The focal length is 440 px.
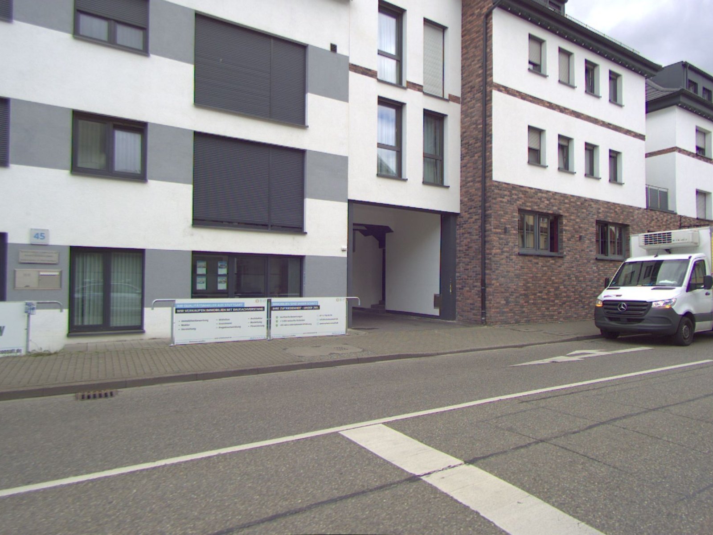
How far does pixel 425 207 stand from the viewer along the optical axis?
1409 cm

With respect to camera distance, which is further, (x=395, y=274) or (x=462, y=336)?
(x=395, y=274)

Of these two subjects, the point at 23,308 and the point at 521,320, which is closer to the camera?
the point at 23,308

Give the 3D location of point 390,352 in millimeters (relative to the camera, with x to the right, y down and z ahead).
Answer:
(698, 1708, 9210)

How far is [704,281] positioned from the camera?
11.1 meters

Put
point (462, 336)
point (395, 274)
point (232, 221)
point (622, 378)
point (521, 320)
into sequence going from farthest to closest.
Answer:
point (395, 274) > point (521, 320) > point (462, 336) > point (232, 221) > point (622, 378)

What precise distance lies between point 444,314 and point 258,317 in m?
7.27

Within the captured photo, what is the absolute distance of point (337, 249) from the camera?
12205 millimetres

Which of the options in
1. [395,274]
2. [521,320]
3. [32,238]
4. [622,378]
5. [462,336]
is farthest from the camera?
[395,274]

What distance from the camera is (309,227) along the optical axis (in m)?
11.8

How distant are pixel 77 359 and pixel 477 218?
11357 mm

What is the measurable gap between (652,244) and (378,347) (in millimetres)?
8754

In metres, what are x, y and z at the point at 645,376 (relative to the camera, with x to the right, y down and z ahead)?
(4.67, 1.70, 7.25)

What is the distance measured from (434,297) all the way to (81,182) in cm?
1095

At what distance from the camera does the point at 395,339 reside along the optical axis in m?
10.9

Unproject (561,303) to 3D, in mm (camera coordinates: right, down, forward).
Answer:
(7183, 1219, 15677)

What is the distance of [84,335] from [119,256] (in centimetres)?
176

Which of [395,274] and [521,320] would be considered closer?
[521,320]

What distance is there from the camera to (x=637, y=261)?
1250 centimetres

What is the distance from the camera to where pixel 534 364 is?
8426 millimetres

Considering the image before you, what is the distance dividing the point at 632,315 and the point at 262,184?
9.82m

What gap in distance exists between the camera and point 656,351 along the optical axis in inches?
391

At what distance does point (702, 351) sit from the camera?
986cm
